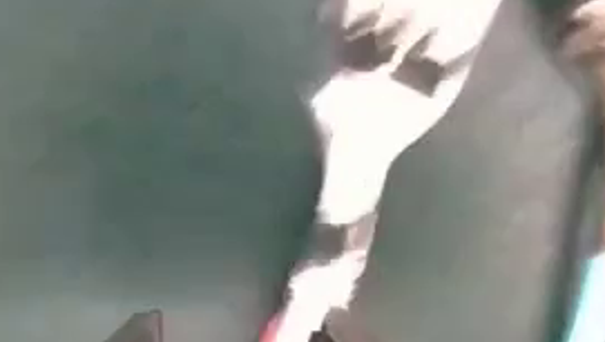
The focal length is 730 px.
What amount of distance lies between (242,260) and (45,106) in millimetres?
51

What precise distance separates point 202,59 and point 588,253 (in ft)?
0.289

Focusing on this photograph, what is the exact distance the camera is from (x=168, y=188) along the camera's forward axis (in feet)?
0.485

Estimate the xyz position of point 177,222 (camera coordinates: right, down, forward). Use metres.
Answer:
(-0.026, 0.011, 0.149)

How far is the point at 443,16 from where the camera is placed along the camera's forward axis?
150mm

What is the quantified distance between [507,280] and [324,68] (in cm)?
5.8

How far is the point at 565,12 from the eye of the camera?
153 mm

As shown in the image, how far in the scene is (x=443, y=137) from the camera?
0.153 metres

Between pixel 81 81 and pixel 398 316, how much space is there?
82 millimetres

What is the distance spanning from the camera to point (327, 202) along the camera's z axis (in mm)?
152

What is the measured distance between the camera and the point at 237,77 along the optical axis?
0.147 m

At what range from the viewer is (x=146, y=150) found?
146 millimetres

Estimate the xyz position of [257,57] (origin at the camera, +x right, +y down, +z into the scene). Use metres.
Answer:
(-0.009, -0.022, 0.147)

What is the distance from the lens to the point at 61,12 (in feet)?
0.460

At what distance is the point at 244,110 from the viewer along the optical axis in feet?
0.485

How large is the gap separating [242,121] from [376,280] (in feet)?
0.143

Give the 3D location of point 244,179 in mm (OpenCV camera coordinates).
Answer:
(-12, 2, 150)

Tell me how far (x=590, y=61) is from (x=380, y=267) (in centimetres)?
5.7
